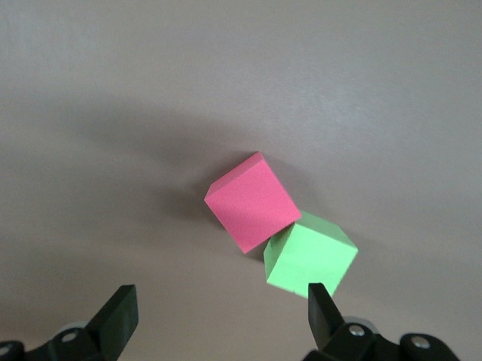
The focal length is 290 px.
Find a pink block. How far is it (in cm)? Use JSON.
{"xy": [248, 199], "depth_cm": 23.1}
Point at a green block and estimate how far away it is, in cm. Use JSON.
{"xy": [310, 252], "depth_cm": 23.8}
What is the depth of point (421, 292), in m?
0.315
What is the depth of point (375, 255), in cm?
30.7
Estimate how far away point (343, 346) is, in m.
0.096
